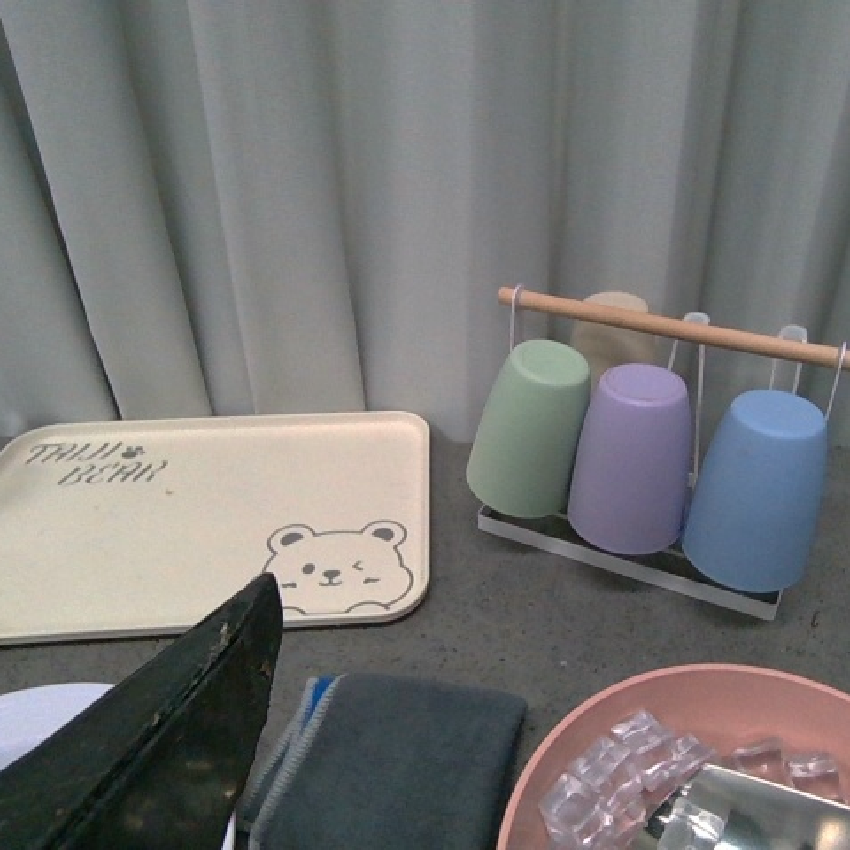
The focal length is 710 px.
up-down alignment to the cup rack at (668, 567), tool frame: down: 0.26 m
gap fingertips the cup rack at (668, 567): 0.42 m
